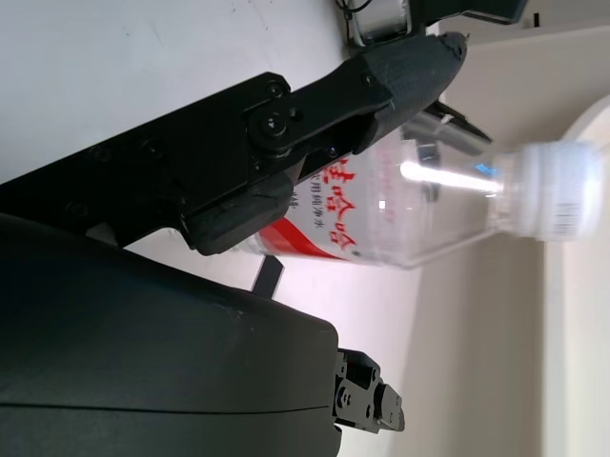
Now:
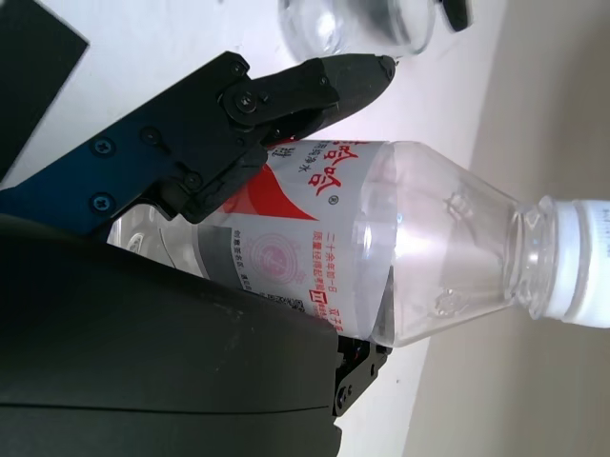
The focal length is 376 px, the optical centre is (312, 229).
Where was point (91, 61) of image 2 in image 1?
[286, 270]
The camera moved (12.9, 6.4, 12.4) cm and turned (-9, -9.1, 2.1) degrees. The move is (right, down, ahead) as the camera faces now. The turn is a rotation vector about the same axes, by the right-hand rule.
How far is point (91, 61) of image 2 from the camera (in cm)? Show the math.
Match in image 1: (286, 270)
Lens distortion: small
Without the rotation = (286, 270) rotated by (9, 9.1, -2.1) degrees = (346, 210)
Parallax in x = 346 - 91 = 255 px
Pixels from centre = 346 - 312 = 34 px
Depth = (focal length * move right - pixels from centre * move ahead) / parallax = (376 * 12.9 - 34 * 12.4) / 255 = (4850.4 - 421.6) / 255 = 4428.8 / 255 = 17.4 cm
